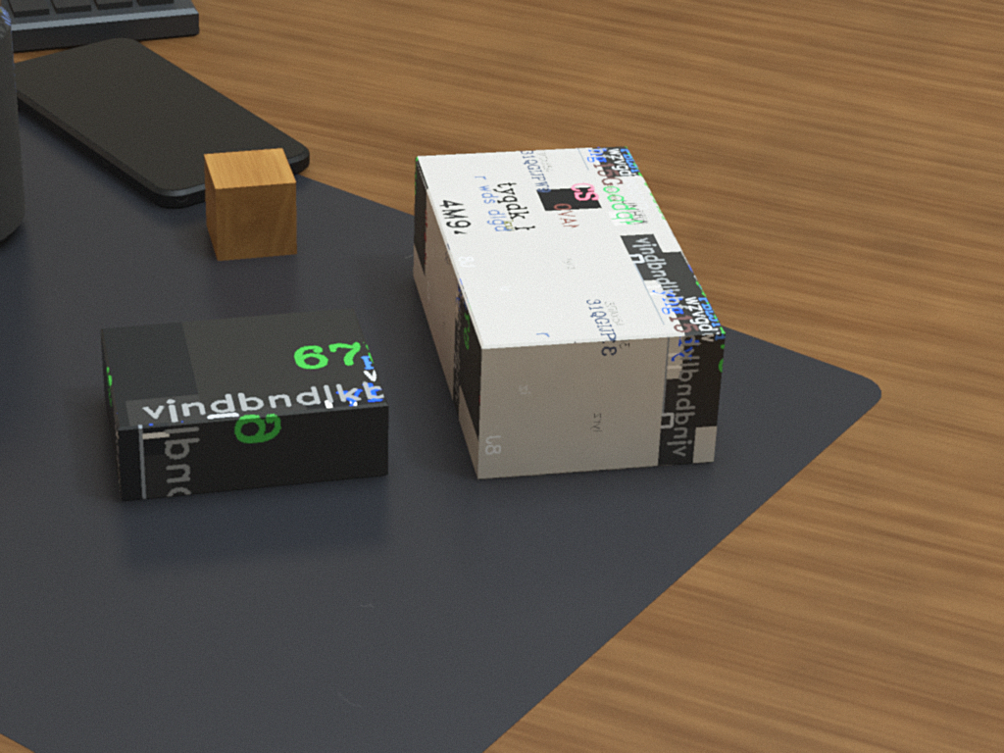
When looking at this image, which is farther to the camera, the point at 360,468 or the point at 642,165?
the point at 642,165

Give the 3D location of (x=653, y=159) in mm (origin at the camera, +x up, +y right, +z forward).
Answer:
(91, 64, 991)

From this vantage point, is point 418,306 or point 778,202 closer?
point 418,306

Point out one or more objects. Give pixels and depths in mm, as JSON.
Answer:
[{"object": "box", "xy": [564, 313], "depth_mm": 769}]

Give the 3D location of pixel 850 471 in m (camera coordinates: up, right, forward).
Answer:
(-0.032, 0.117, 0.787)

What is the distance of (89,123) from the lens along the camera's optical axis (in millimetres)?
983

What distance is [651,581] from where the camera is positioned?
72.9 cm

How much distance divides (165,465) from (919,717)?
250mm

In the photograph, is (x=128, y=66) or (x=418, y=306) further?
(x=128, y=66)

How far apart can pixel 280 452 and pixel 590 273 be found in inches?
4.80

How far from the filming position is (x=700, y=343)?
76.3 cm

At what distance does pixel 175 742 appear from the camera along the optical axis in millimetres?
655

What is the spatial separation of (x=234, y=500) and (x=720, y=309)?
0.217m

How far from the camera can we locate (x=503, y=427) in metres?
0.765

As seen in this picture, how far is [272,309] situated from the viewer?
86.9cm

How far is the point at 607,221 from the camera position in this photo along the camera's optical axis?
827 millimetres

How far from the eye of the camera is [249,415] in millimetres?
751

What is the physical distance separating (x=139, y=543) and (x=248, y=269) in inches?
7.24
